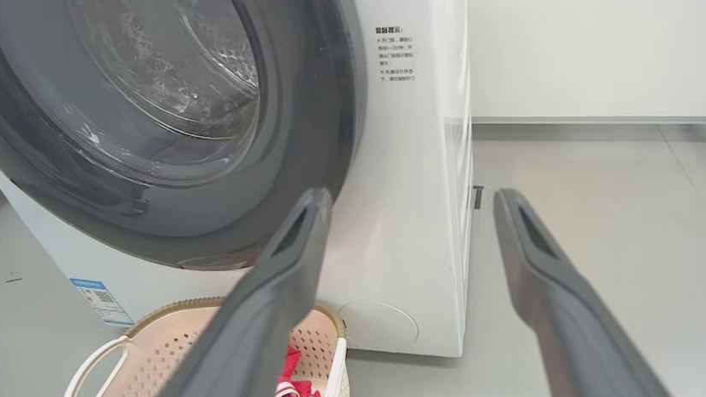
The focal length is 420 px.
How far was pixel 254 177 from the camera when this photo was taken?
433mm

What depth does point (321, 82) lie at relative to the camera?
13.20 inches

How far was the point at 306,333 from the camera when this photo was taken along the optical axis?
0.56 meters

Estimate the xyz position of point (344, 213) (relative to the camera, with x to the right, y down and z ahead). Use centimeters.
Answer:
(-0.9, 1.6, 45.3)

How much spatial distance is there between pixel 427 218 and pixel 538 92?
0.68 meters

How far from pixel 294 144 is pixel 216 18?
0.469 feet

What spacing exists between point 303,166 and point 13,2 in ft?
1.14

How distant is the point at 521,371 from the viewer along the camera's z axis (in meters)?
0.56

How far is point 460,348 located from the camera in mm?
558

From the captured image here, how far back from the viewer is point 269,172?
0.42 meters

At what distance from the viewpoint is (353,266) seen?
0.50m

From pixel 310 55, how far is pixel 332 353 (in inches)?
15.08

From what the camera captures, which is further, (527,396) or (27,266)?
(27,266)

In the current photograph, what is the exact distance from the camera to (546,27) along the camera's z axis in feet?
2.83

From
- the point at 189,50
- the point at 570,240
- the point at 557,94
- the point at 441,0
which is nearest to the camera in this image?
the point at 441,0

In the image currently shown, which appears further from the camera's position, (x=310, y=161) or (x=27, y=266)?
(x=27, y=266)

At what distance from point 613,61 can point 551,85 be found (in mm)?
136

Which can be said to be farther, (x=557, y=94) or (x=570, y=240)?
(x=557, y=94)

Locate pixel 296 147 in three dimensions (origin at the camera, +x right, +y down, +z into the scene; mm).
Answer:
(-51, -47, 386)

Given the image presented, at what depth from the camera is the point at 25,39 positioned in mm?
465

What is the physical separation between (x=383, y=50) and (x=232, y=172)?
0.694 feet

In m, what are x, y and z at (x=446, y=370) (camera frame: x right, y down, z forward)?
(0.132, 0.245, 0.583)

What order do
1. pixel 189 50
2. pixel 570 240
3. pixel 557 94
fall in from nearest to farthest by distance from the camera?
pixel 189 50
pixel 570 240
pixel 557 94
